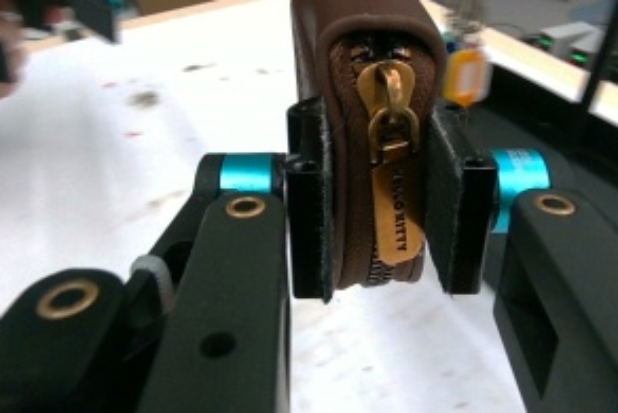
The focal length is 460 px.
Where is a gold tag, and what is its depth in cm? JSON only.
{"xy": [394, 176], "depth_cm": 10.1}
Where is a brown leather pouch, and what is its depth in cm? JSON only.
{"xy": [369, 47], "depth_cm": 9.7}
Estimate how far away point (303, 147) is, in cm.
8.9
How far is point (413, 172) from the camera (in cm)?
10.2
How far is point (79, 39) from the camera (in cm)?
52.6
